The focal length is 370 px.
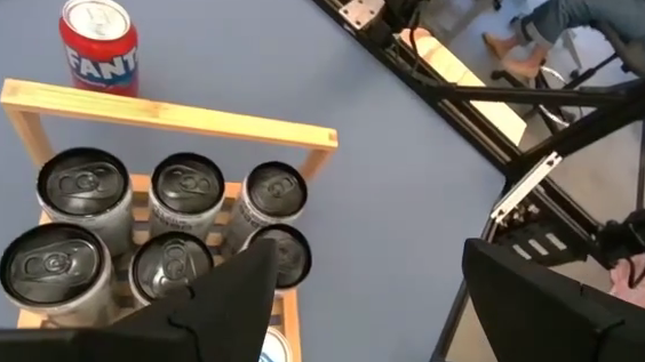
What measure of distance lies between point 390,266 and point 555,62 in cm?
328.4

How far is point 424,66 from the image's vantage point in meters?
0.747

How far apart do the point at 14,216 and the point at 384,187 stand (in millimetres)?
448

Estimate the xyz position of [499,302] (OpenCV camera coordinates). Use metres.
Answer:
(0.042, 0.028, 0.084)

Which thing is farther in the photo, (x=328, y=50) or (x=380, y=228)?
(x=328, y=50)

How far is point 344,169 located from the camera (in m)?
0.559

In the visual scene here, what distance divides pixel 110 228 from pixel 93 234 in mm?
21

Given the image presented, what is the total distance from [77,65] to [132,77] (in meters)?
0.049

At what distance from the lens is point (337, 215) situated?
1.697 feet

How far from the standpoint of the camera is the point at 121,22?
0.363 meters

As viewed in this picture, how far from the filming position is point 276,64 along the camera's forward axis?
59.4cm

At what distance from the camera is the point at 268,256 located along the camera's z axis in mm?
94

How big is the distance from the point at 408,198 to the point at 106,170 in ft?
1.434

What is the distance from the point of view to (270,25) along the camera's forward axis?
2.064 ft

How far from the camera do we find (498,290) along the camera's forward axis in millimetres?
85

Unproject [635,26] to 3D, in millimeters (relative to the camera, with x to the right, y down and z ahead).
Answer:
(1746, -862, 2003)

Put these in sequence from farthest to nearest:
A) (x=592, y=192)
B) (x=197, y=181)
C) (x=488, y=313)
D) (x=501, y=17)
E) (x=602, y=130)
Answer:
(x=501, y=17) > (x=592, y=192) > (x=602, y=130) > (x=197, y=181) > (x=488, y=313)

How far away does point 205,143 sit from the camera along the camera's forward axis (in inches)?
18.98

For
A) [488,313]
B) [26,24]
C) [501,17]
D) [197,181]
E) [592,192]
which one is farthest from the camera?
[501,17]

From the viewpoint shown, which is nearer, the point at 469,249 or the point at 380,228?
the point at 469,249

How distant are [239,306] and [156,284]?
0.623 feet

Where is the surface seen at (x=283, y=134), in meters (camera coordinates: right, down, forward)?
(-0.033, -0.040, 0.317)
